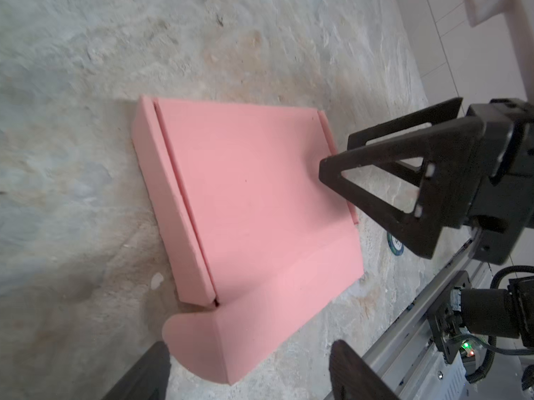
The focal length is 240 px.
Operator: In the end effector's frame, what is the left/right and up/down move toward the pink box near column 251, row 197?
Robot: Right 0.3 centimetres, then up 3.4 centimetres.
Operator: From where this photo was taken, how far away is the pink box near column 251, row 197?
Robot: Approximately 14.2 centimetres.
